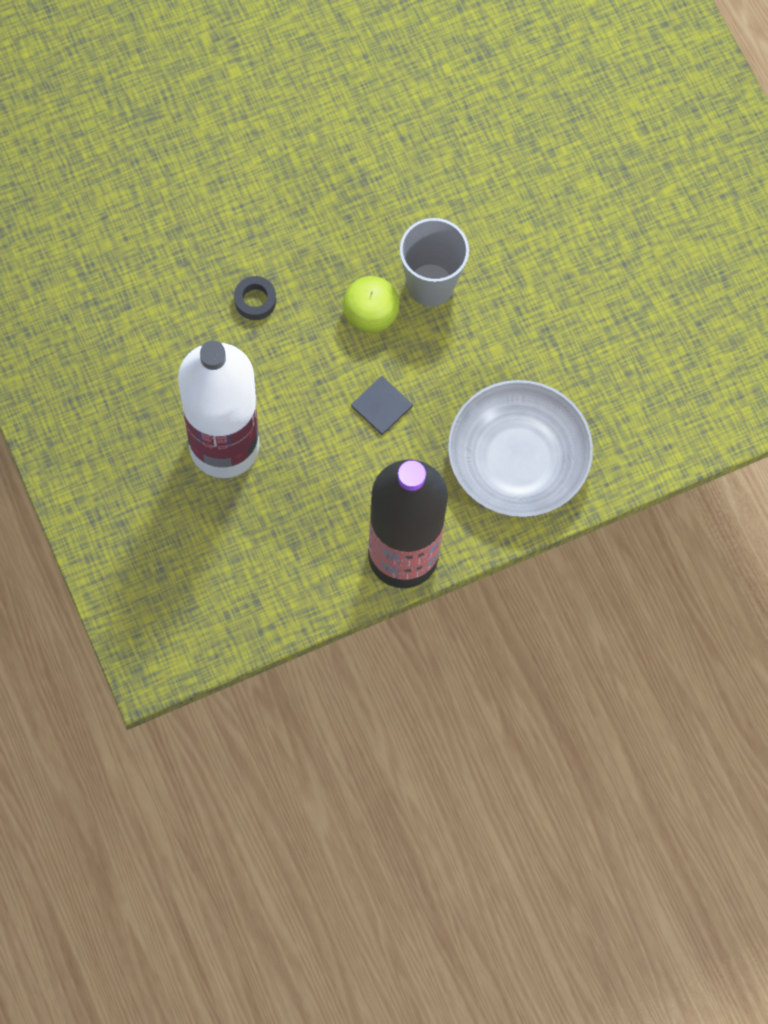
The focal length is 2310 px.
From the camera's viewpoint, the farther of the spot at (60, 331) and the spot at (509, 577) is the spot at (509, 577).
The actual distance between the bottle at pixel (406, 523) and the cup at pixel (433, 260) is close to 1.6 ft.
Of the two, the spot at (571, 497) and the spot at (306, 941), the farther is the spot at (306, 941).
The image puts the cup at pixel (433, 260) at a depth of 9.8 ft.
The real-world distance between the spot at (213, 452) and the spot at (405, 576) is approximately 0.9 ft.
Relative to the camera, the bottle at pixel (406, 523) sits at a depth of 8.6 ft.
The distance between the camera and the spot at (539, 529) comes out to 9.5 ft.
